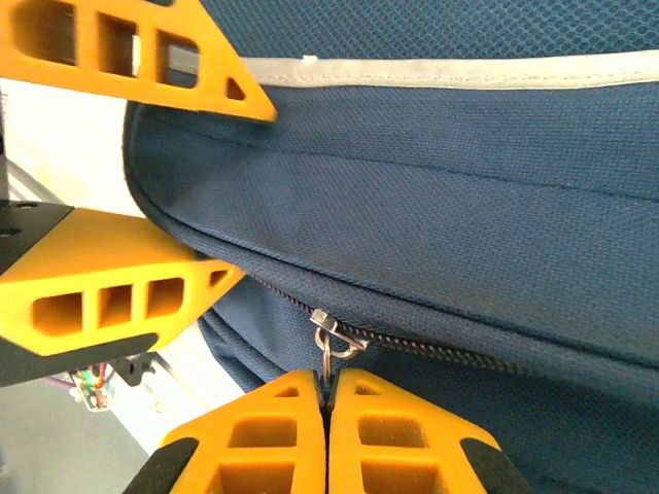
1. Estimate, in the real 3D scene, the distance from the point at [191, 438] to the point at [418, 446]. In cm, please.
3.8cm
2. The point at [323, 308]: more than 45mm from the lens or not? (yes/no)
yes
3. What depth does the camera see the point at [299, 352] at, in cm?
11.0cm
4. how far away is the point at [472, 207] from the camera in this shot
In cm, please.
8.6cm
